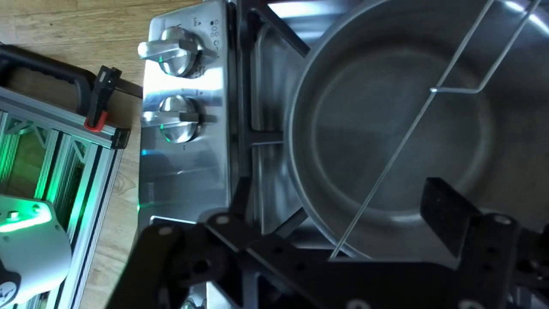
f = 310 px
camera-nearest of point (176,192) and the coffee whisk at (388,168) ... The coffee whisk at (388,168)
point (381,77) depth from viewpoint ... 11 in
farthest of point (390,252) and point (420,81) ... Point (420,81)
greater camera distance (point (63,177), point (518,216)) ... Point (63,177)
